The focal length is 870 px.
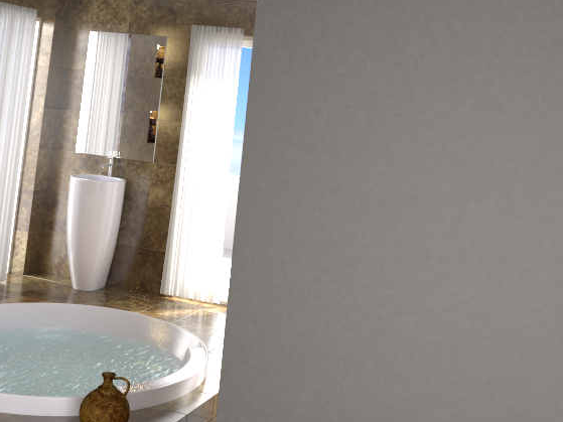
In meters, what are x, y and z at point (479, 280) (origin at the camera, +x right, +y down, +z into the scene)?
(0.62, 0.21, 2.88)

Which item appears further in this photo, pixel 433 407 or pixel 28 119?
pixel 28 119

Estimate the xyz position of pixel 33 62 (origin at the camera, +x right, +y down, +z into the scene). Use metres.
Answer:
(-2.18, -1.27, 7.56)

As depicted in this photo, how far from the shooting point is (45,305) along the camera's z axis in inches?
241

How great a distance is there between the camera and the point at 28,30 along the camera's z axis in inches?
280

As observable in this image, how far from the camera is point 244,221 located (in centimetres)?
313

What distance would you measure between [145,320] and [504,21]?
12.8ft

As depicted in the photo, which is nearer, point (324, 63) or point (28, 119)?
point (324, 63)

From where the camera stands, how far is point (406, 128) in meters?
2.91

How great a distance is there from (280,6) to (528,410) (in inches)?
58.8

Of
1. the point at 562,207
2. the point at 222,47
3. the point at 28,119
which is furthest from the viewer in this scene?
the point at 28,119

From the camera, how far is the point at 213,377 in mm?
5315

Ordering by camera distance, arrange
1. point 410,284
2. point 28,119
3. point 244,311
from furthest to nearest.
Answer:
point 28,119
point 244,311
point 410,284

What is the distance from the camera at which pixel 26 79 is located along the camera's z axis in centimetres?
720

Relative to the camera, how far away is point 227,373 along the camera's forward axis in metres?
3.20

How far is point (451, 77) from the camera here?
9.32ft

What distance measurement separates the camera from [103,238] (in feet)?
24.1

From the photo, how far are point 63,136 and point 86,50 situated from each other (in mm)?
782

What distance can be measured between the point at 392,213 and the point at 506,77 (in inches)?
22.8

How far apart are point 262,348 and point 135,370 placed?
2460mm

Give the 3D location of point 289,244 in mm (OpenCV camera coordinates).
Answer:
(27, 106, 3082)

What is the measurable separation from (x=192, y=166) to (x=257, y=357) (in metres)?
4.31
